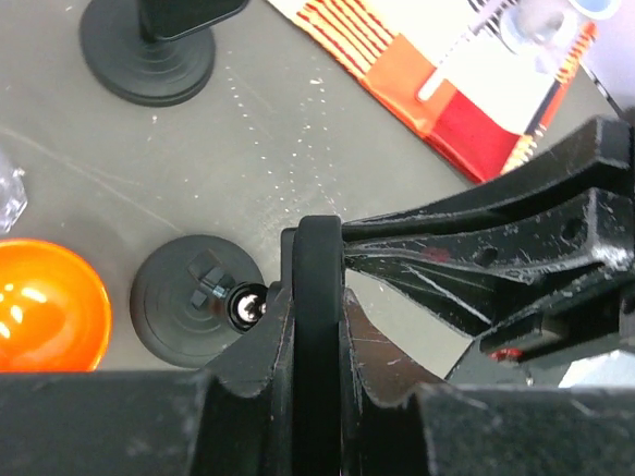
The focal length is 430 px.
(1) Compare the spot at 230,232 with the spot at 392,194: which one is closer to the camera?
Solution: spot at 230,232
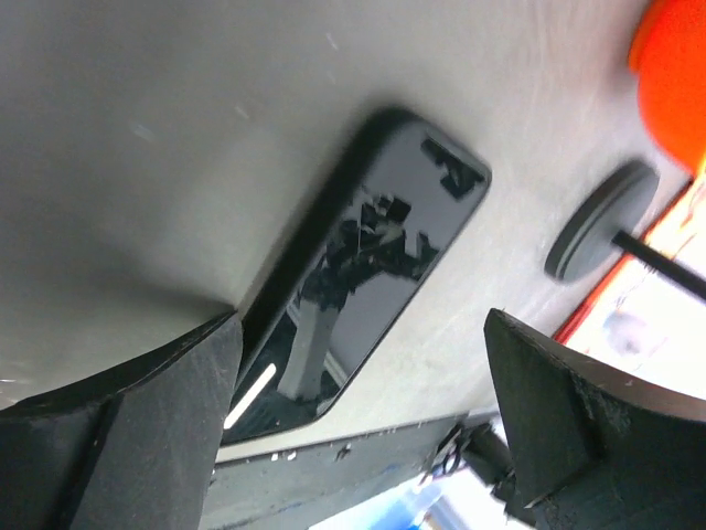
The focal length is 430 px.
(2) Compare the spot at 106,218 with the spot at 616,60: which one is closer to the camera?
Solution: spot at 106,218
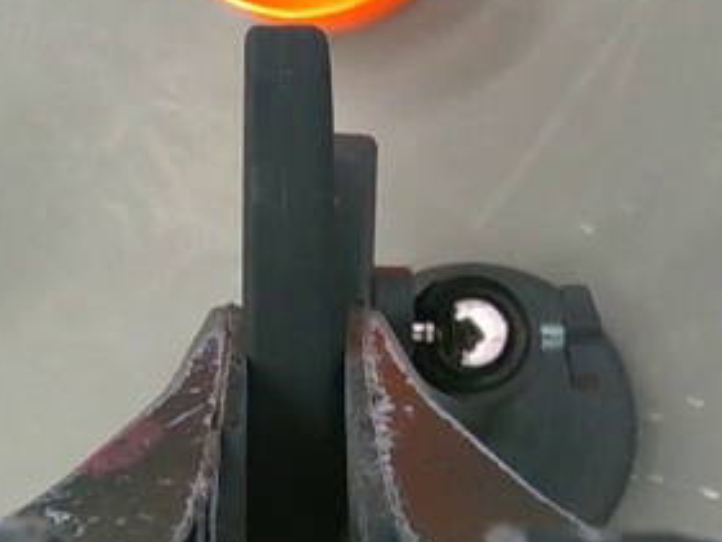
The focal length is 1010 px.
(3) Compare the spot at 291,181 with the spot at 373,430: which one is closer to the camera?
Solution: spot at 373,430
